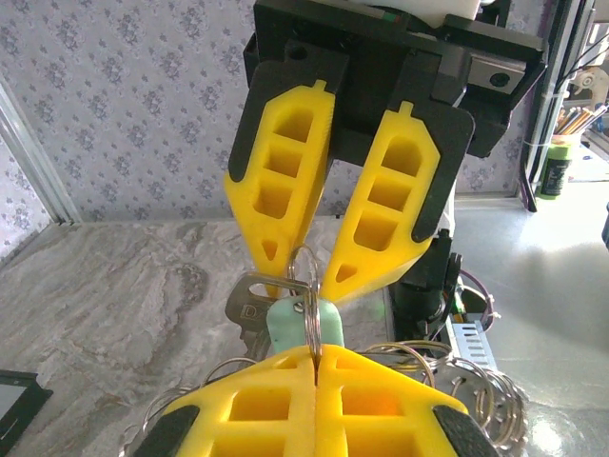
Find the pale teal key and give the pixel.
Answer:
(285, 328)

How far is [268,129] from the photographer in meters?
0.115

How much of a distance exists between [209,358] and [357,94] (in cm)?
45.6

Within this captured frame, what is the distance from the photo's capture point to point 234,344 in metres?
0.519

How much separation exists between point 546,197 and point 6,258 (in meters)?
1.071

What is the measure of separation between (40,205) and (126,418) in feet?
2.040

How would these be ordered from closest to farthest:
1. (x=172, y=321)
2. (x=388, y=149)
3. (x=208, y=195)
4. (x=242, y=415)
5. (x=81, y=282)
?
(x=242, y=415)
(x=388, y=149)
(x=172, y=321)
(x=81, y=282)
(x=208, y=195)

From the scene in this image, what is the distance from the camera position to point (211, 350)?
51.3 centimetres

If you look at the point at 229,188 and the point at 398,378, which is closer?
the point at 398,378

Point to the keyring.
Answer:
[311,314]

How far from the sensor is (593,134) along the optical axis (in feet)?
3.030

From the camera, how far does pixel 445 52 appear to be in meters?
0.114

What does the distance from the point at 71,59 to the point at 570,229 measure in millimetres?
954

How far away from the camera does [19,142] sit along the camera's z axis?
0.770 metres

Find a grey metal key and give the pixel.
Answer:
(248, 304)

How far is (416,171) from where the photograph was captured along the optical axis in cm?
11.2

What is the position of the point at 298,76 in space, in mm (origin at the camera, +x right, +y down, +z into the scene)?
(-3, -48, 117)

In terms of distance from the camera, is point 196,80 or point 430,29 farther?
point 196,80

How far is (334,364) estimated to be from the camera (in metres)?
0.080

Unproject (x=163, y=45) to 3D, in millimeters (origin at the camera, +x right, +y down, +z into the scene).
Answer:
(-260, -327, 659)
